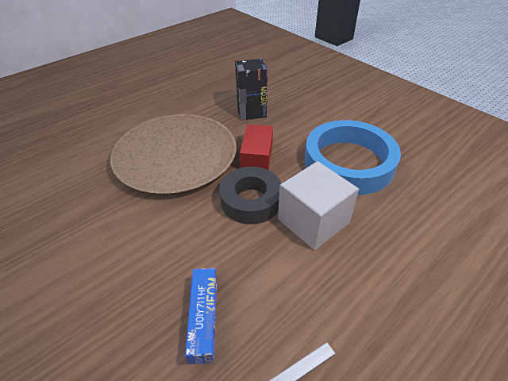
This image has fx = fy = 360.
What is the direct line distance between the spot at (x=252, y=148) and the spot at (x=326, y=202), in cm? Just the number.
12.0
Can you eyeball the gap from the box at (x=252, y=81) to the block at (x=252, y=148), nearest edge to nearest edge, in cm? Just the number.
4.6
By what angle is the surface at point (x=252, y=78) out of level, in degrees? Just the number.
90
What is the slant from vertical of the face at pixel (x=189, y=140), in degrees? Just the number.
90
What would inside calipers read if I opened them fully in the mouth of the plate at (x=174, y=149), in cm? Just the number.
13.4
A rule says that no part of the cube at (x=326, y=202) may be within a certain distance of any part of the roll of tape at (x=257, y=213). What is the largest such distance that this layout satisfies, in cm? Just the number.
0.5
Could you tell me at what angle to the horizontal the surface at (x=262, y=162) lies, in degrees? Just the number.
90
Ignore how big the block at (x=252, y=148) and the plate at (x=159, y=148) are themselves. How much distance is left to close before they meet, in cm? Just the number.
0.7
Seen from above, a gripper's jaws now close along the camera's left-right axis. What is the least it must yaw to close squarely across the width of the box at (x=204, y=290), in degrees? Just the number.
2
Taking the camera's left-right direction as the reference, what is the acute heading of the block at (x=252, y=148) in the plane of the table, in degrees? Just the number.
83
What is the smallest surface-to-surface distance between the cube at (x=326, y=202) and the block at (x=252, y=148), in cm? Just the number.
5.6
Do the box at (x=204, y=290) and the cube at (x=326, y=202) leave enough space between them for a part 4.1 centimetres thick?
Yes
